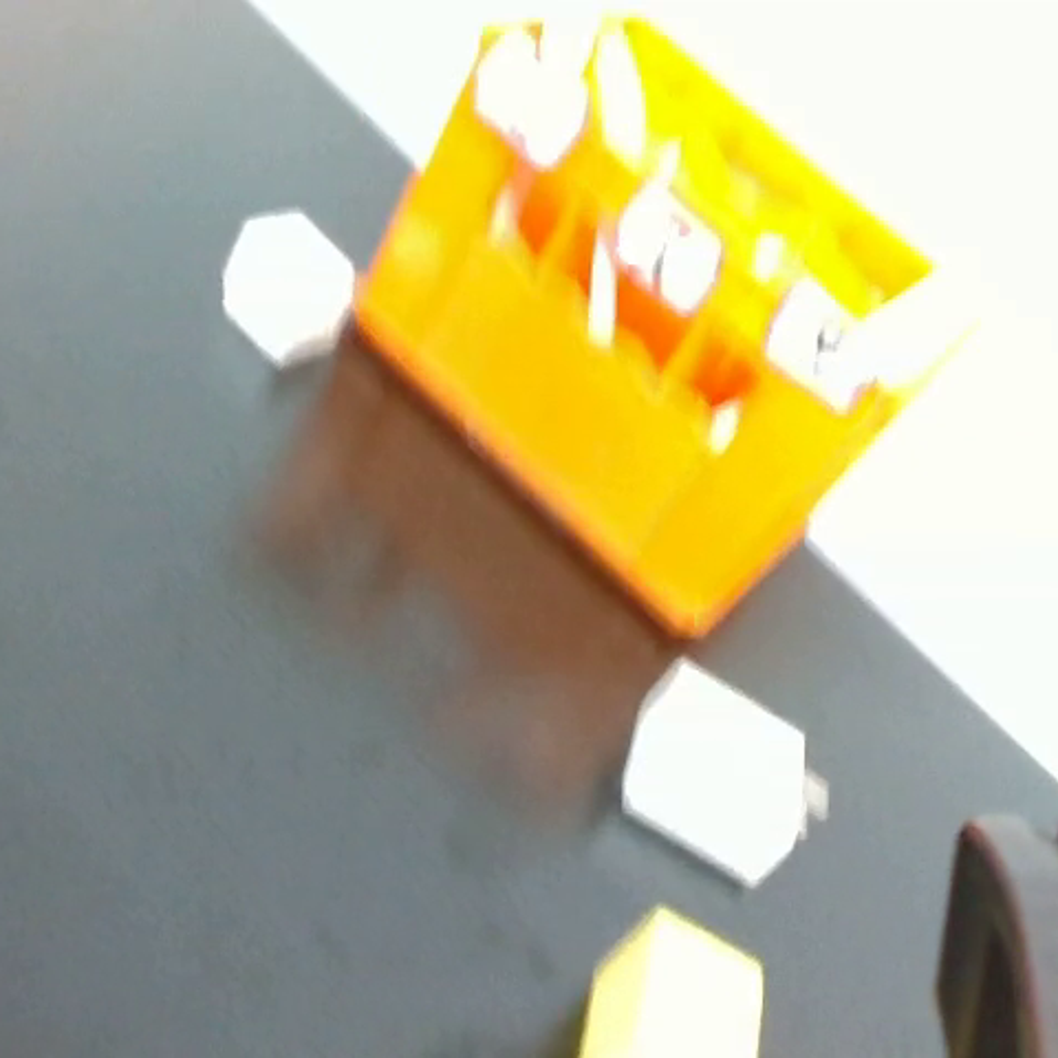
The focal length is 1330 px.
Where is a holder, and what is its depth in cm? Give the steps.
Position in the image: (567, 411)
Opposite edges: (438, 137), (839, 479)
Span in pixels = sqrt((839 - 438)^2 + (479 - 137)^2) = 527 px
True span ≈ 20.2 cm
Distance = focal length * true span / span in pixels = 1330 * 20.2 / 527 = 51.0 cm
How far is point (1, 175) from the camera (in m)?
0.52
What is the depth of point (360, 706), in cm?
42.8
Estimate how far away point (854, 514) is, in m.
0.65
